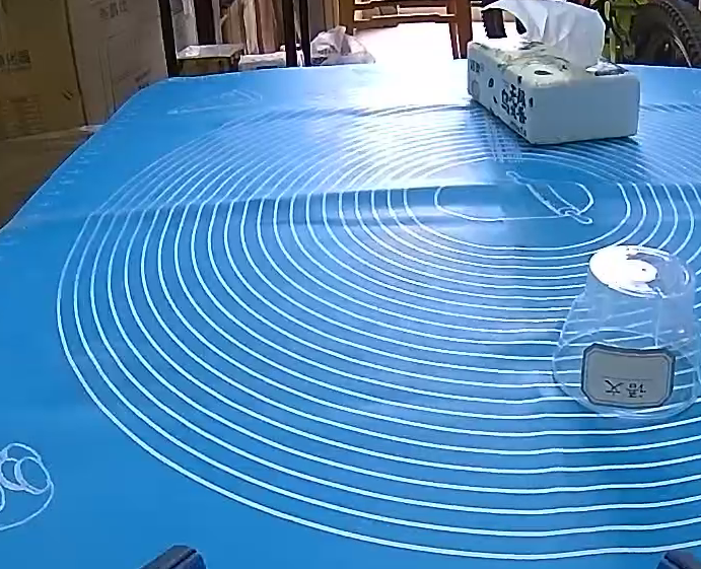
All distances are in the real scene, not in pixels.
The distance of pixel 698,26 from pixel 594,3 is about 38.8 cm.
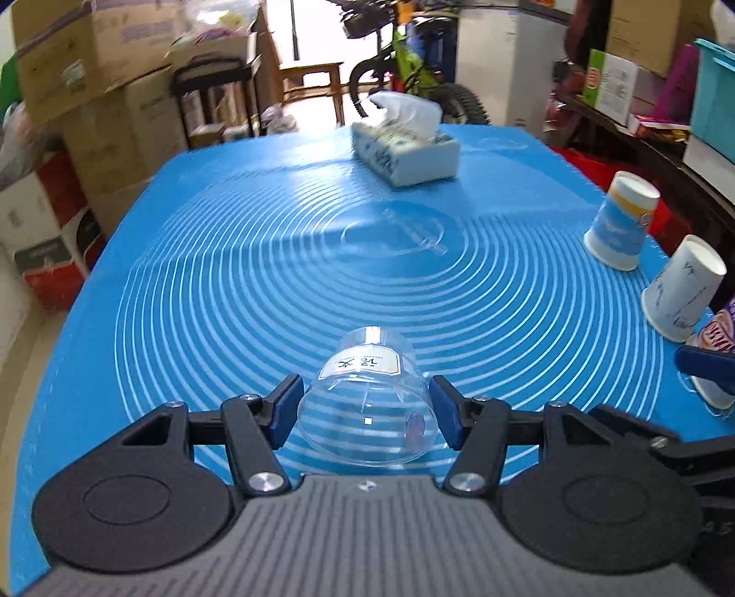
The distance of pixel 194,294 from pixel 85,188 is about 76.5 cm.
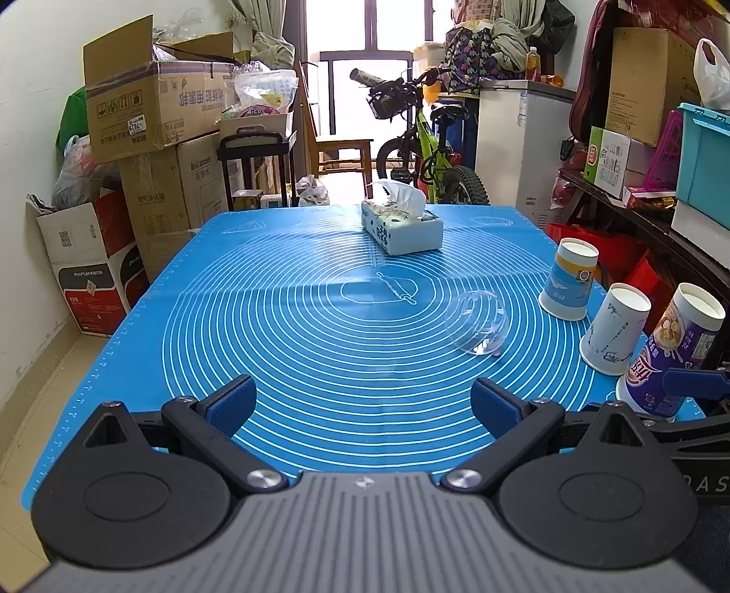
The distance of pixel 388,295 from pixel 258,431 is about 23.0 cm.
